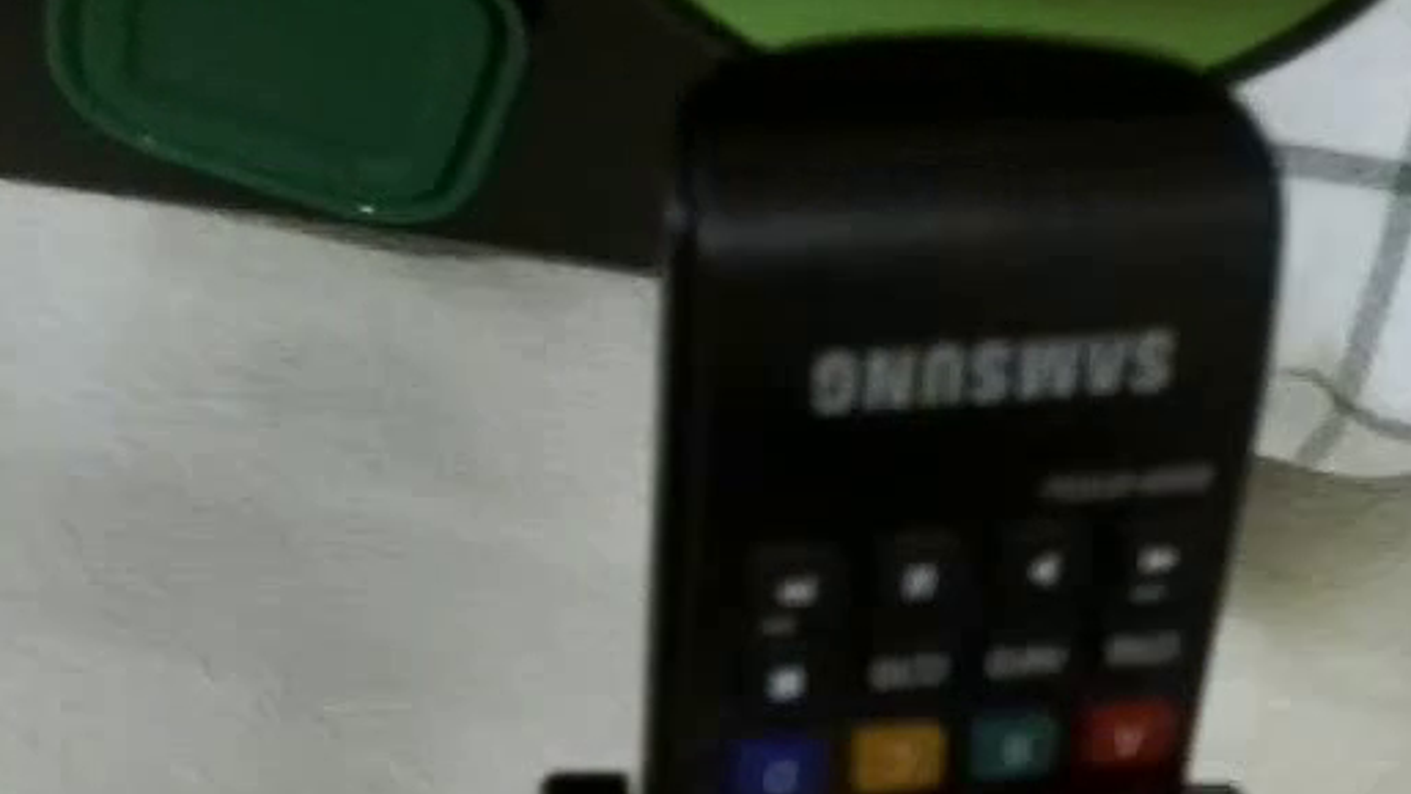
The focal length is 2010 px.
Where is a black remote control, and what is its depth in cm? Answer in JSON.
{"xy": [970, 210], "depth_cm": 13.4}
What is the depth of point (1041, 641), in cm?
14.8
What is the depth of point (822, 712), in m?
0.15
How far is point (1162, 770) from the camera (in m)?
0.16
